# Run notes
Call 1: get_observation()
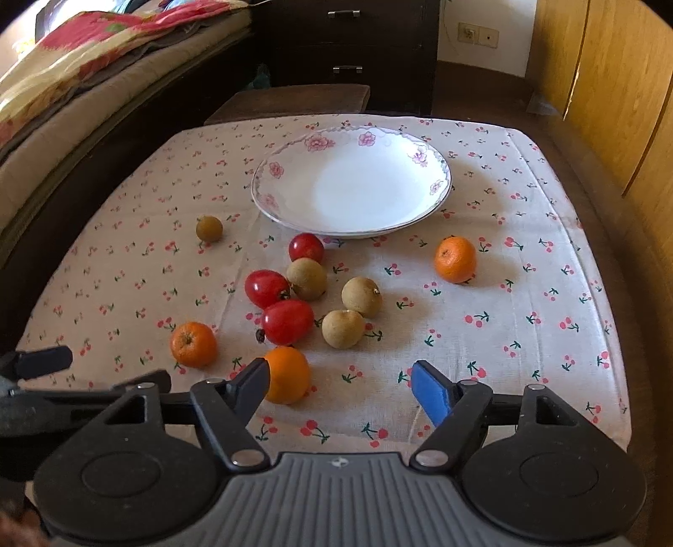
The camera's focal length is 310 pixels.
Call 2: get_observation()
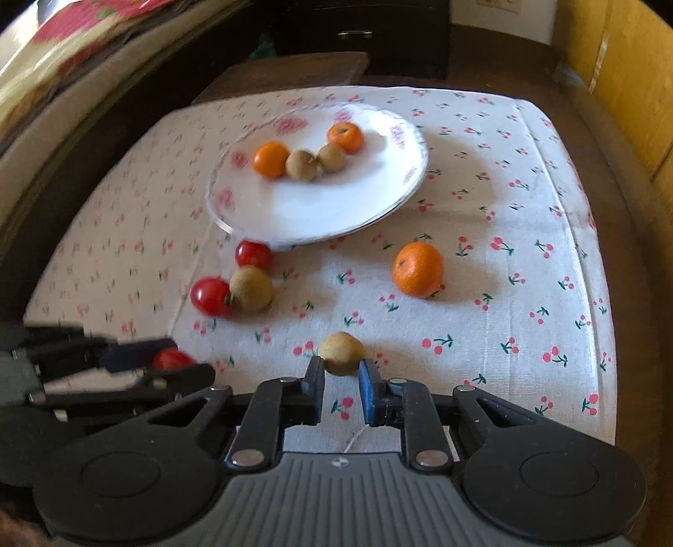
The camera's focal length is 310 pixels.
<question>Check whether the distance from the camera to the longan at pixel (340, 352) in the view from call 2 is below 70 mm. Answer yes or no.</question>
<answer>No</answer>
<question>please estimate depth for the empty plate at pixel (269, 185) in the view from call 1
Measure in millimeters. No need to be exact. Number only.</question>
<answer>289</answer>
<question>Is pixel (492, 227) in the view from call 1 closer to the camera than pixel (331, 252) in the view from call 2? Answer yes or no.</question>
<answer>No</answer>
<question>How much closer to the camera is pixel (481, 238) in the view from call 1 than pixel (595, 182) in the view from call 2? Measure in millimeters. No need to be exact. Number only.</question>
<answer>298</answer>
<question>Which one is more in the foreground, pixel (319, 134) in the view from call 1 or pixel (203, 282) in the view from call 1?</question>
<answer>pixel (203, 282) in the view from call 1</answer>
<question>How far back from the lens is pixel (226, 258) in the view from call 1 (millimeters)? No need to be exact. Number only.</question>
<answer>268</answer>
